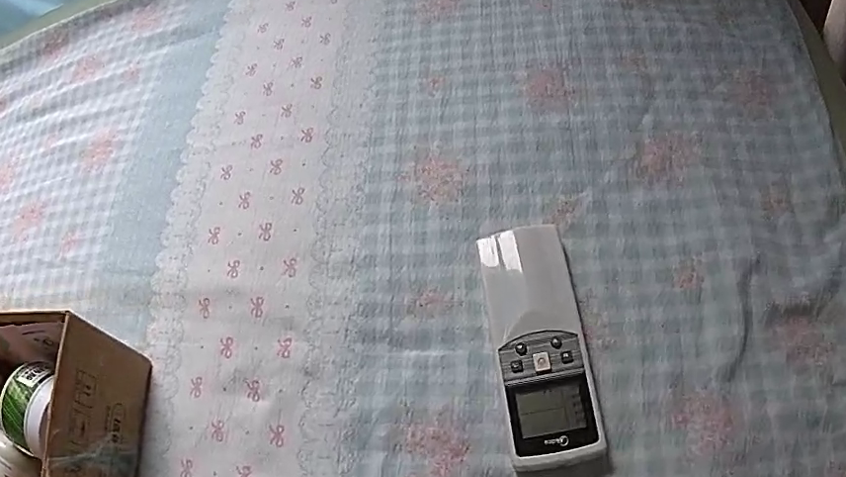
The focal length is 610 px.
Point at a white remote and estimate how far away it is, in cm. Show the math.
Pixel: (535, 326)
Opposite edges: (496, 355), (583, 338)
Apparent size = sqrt((583 - 496)^2 + (355 - 338)^2) = 89 px
Real size ≈ 5.4 cm
Depth = focal length * real size / apparent size = 610 * 5.4 / 89 = 37.0 cm
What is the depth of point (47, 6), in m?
0.859
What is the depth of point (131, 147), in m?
0.506
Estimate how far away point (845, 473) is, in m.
0.322
